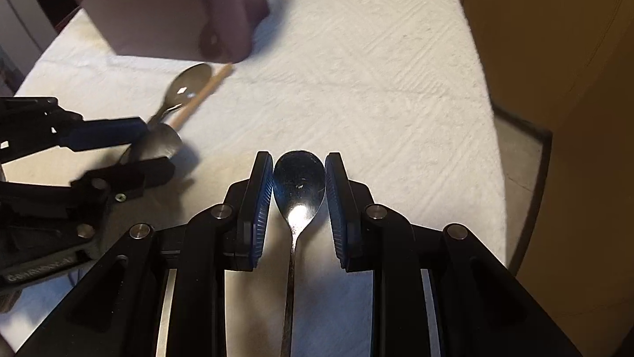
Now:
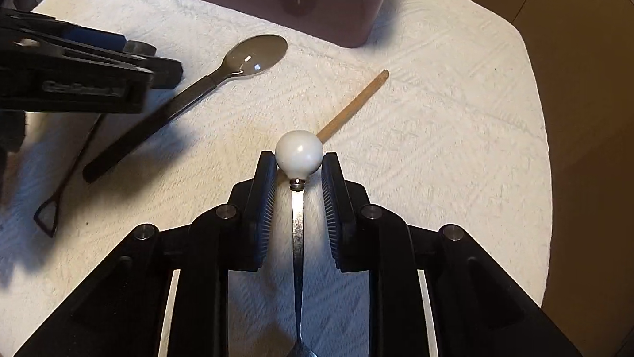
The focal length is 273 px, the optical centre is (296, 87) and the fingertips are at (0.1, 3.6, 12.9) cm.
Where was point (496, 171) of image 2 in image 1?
[397, 150]
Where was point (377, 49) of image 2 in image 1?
[259, 57]
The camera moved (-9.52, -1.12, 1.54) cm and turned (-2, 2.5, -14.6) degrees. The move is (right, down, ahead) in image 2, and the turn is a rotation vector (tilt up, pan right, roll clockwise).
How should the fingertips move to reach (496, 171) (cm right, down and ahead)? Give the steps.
Match in image 1: (397, 150)
Lens distortion: too large to triangulate
Depth ~ 14.6 cm
Right of the camera ~ 13.9 cm
Down from the camera ~ 5.8 cm
Offset = (right, down, depth) - fingertips = (13.9, 5.8, 14.6) - (0.1, 3.6, 12.9) = (13.8, 2.2, 1.7) cm
Would closing now pinch that exact spot? no
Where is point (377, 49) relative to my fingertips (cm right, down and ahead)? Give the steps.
Match in image 1: (259, 57)
Lens distortion: small
Corrected for the turn = (259, 57) rotated by (2, -2.5, 14.6) degrees = (257, 37)
Disparity in x = 257 - 377 = -120 px
Pixels from centre = 257 - 296 = -39 px
Depth = (focal length * move right - pixels from centre * move ahead) / disparity = (273 * (-9.52) - (-39) * 1.54) / (-120) = (-2598.96 - (-60.06)) / (-120) = -2538.9 / (-120) = 21.2 cm
Right of the camera ~ 6.5 cm
Down from the camera ~ -3.1 cm
Offset = (right, down, depth) - fingertips = (6.5, -3.1, 21.2) - (0.1, 3.6, 12.9) = (6.4, -6.7, 8.3) cm
Would closing now pinch that exact spot? no
